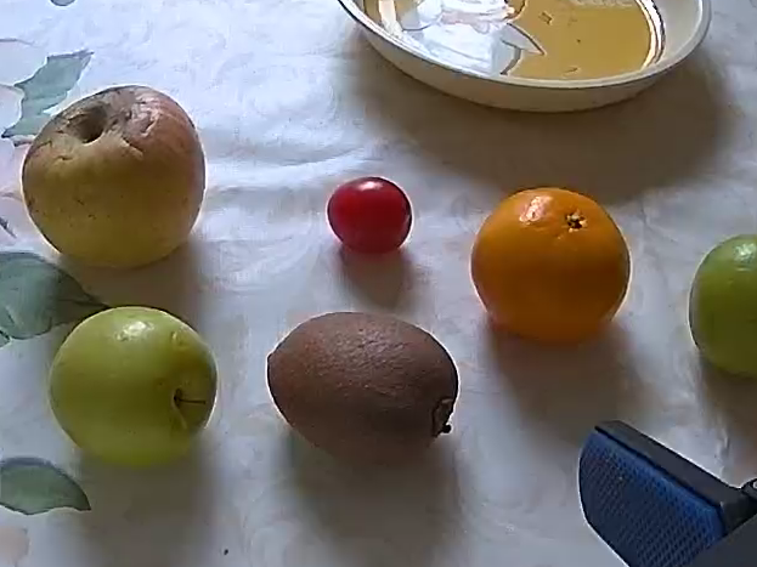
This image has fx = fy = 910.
(1) Which horizontal direction does the empty cream plate at 517,12 take toward the small green apple at 131,385 in this image, right or left?
Solution: Left
(2) When the empty cream plate at 517,12 is moved over to the small green apple at 131,385, does it end up farther from the camera or closer to it?
Solution: Closer
(3) depth check: moving the empty cream plate at 517,12 to the kiwi at 362,383, does it go closer to the camera or farther from it?
Solution: Closer
(4) To reach the yellow-brown apple at 113,176, which vertical direction in the picture must the empty cream plate at 517,12 travel?
Solution: Down
(5) Based on the image, is the small green apple at 131,385 more than 2.2 cm across?
Solution: Yes
(6) In the frame, is the small green apple at 131,385 to the right or to the left of the kiwi at 362,383?
Solution: Left
(7) Which direction on screen, down or up, brings the small green apple at 131,385 to the empty cream plate at 517,12?
Solution: Up
(8) From this view, does the yellow-brown apple at 113,176 appear narrower than 4 cm?
Solution: No
